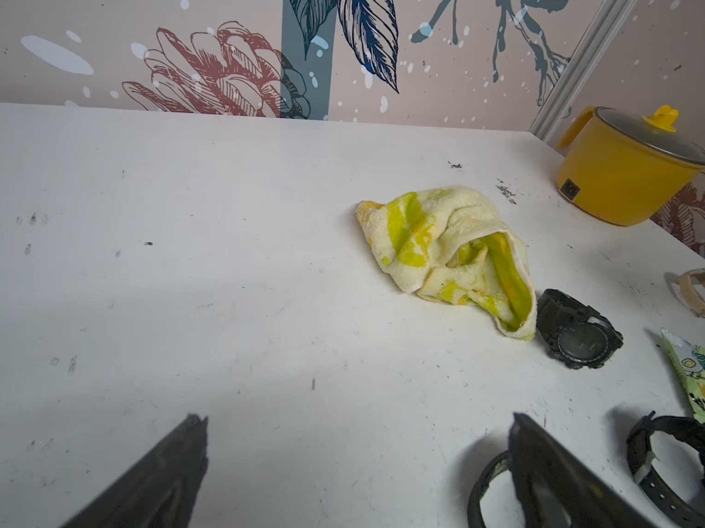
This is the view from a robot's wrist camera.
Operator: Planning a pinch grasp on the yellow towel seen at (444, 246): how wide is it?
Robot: ~13 cm
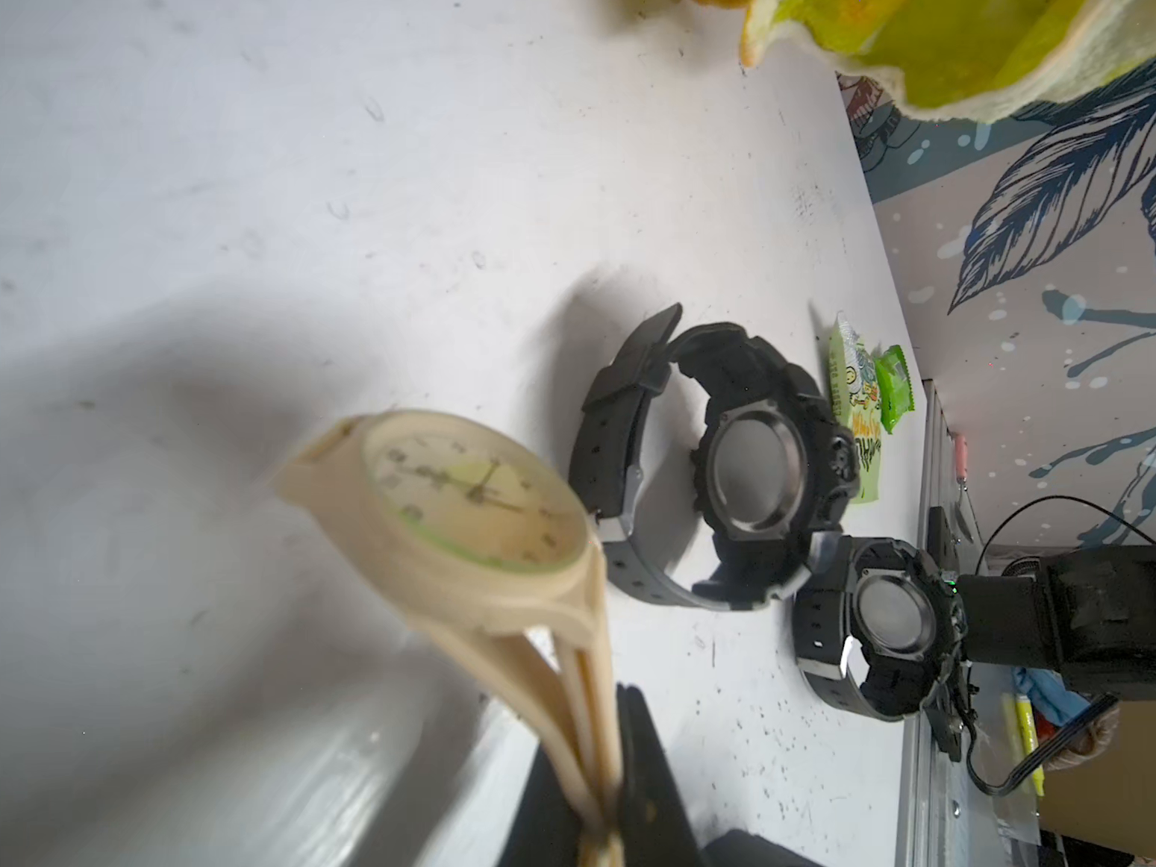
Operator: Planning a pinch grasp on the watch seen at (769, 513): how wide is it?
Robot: ~7 cm
